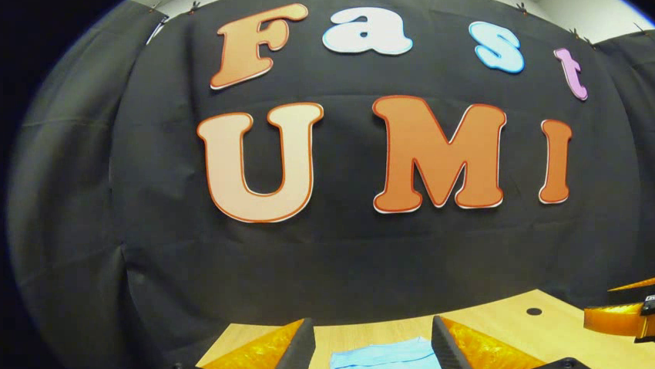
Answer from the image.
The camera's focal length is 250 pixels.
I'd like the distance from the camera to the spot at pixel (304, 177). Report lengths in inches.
23.4 inches

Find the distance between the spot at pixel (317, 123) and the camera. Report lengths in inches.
23.0 inches

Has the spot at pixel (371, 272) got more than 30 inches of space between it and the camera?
no

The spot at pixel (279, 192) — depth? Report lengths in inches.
23.6 inches

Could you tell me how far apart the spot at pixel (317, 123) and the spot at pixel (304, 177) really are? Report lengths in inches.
6.0 inches

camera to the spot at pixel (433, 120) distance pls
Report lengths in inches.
21.8 inches

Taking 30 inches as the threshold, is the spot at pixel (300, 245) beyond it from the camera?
no

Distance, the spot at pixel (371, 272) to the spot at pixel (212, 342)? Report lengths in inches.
22.6 inches

